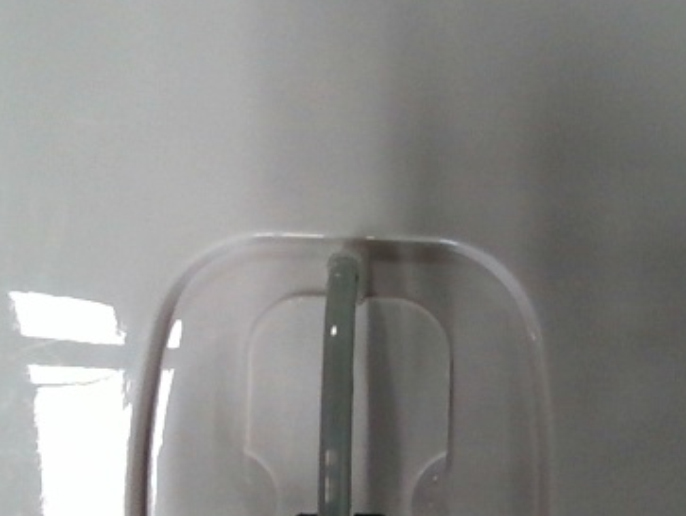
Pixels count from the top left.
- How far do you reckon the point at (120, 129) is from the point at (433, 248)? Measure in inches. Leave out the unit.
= 3.8
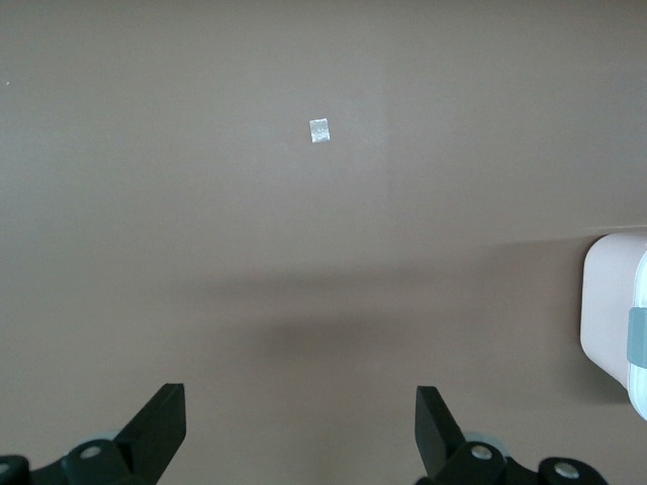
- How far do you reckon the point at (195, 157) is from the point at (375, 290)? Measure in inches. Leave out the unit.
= 12.0
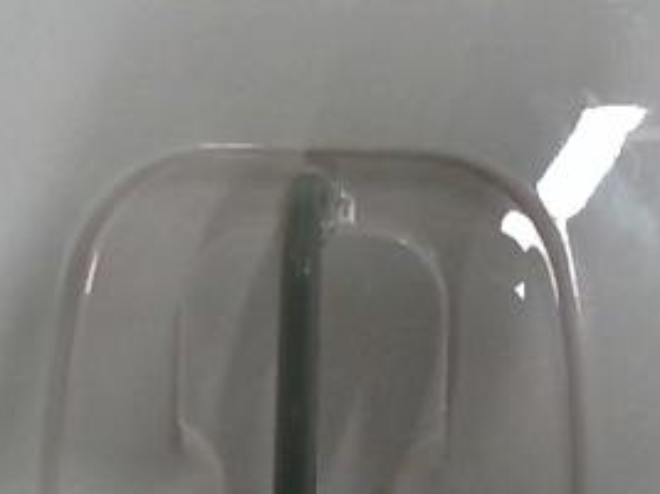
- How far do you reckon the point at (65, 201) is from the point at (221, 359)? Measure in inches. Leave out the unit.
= 1.7
